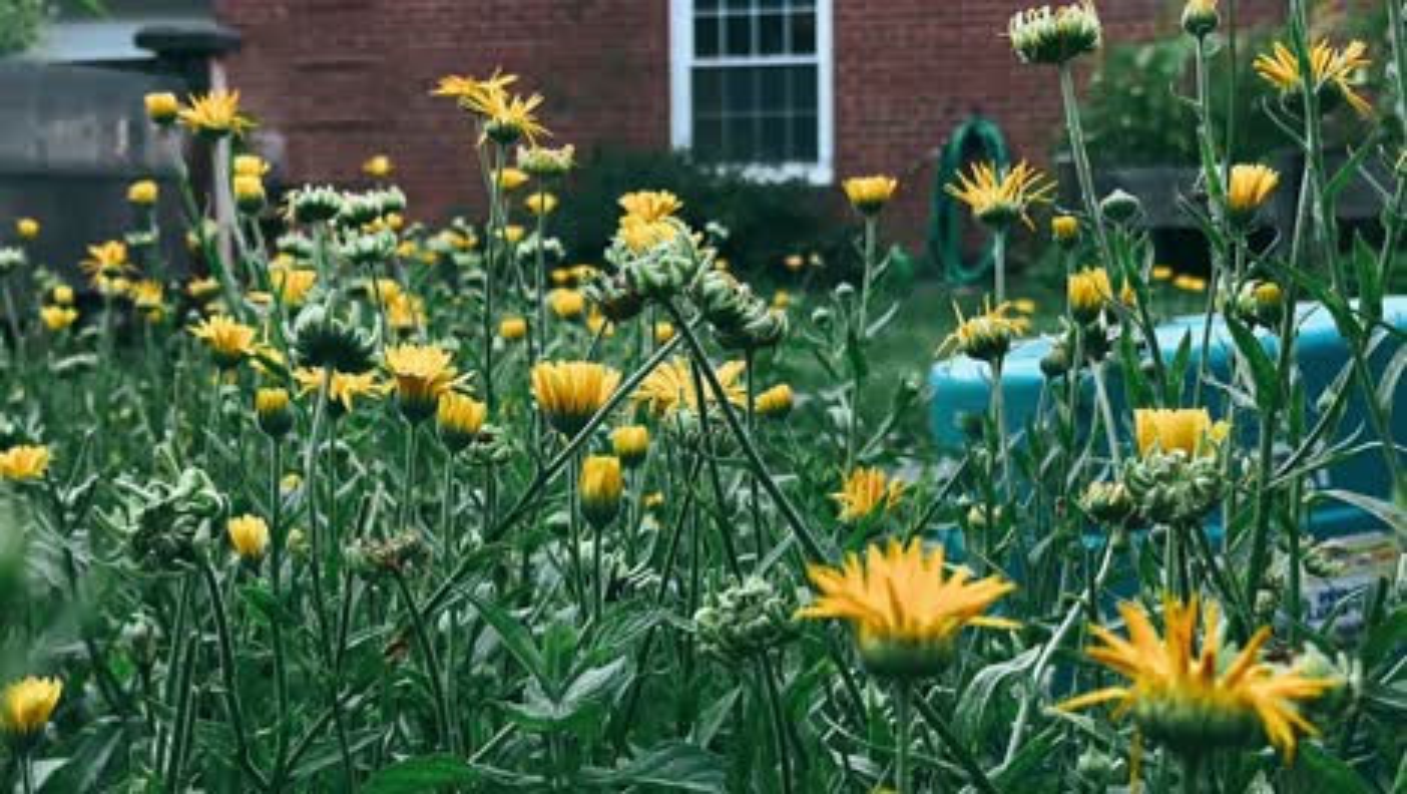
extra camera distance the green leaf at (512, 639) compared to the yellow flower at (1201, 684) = 313 millimetres
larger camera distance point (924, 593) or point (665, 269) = point (665, 269)
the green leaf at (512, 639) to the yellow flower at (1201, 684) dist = 371 millimetres
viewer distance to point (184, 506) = 1272 millimetres
